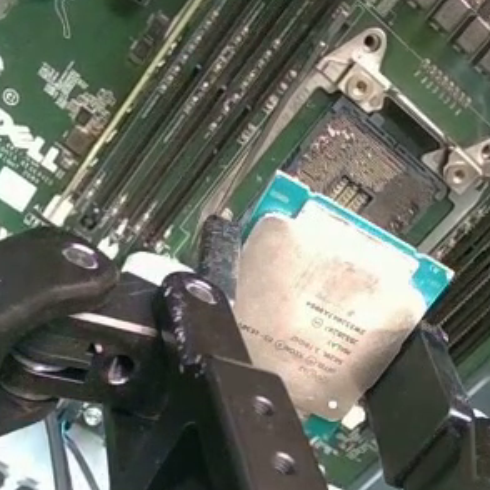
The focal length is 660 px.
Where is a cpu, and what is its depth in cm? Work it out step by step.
Location: (339, 322)
Edges: (240, 245), (390, 361)
Size in pixels = sqrt((390 - 240)**2 + (361 - 245)**2) = 190 px
True size ~ 4.3 cm
Depth = focal length * true size / size in pixels = 660 * 4.3 / 190 = 14.9 cm
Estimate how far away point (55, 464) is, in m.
0.249
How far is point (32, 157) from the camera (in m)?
0.231
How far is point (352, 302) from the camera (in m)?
0.143
